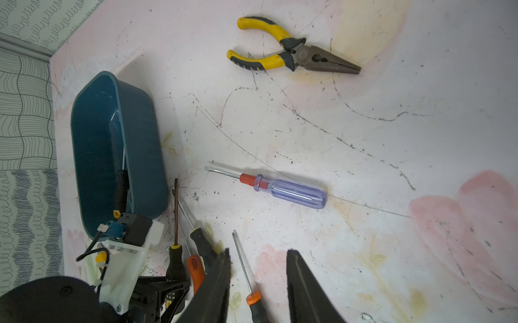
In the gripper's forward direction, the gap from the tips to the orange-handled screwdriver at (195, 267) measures 110 mm.
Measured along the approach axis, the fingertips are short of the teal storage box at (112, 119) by 310 mm.
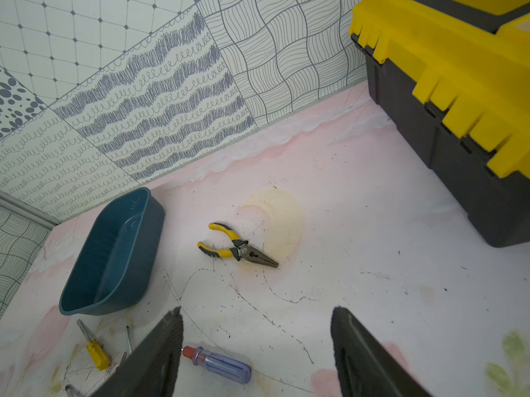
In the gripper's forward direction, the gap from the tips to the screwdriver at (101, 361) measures 142 mm.
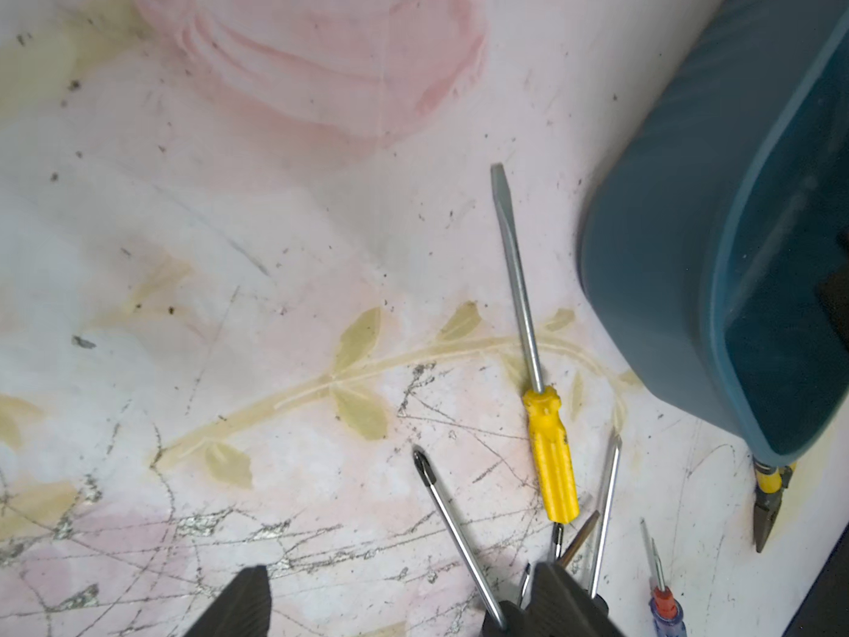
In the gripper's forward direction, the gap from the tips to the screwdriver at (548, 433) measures 91 mm.
